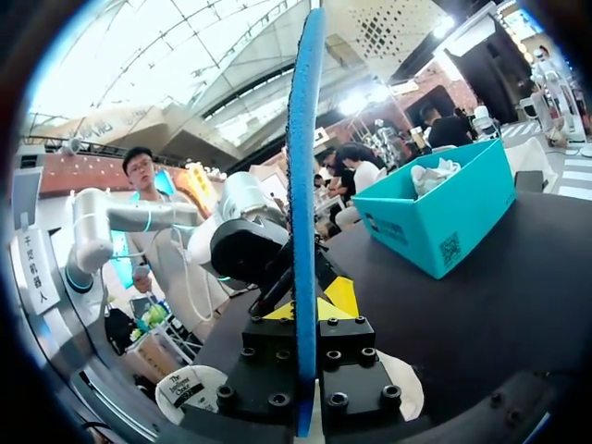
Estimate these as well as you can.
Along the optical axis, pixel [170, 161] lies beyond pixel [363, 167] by 2.44 meters.
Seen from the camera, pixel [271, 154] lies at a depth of 6.92 meters.
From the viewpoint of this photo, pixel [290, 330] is 0.08 meters away.
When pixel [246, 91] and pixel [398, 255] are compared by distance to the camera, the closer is pixel [398, 255].
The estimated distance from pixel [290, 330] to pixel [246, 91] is 6.38 meters.
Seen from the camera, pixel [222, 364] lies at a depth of 0.34 meters.
